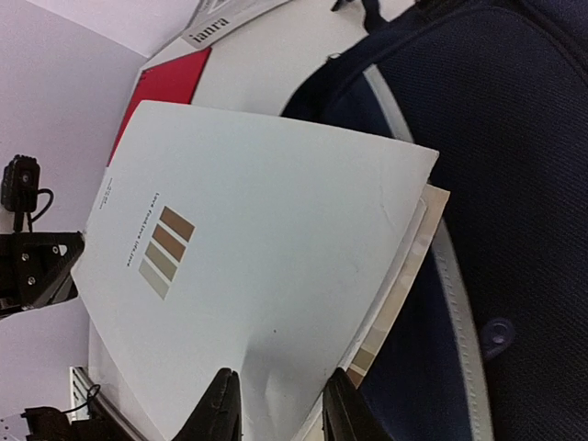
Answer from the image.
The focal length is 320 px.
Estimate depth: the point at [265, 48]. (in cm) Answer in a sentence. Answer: From the lens, the point at [265, 48] is about 34.4 cm away.
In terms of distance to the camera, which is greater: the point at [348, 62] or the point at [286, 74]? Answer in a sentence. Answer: Of the point at [348, 62] and the point at [286, 74], the camera is farther from the point at [286, 74].
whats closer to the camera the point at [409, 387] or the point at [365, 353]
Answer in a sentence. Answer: From the camera's viewpoint, the closer of the point at [409, 387] and the point at [365, 353] is the point at [365, 353].
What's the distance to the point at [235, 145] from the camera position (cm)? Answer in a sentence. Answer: The point at [235, 145] lies at roughly 13.9 cm from the camera.
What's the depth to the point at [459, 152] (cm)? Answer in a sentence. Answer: The depth at the point at [459, 152] is 13.0 cm.
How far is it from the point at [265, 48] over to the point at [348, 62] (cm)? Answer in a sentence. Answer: The distance separating the point at [265, 48] and the point at [348, 62] is roughly 19.4 cm.
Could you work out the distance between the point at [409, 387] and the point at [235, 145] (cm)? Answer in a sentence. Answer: In the real scene, the point at [409, 387] and the point at [235, 145] are separated by 13.5 cm, point to point.
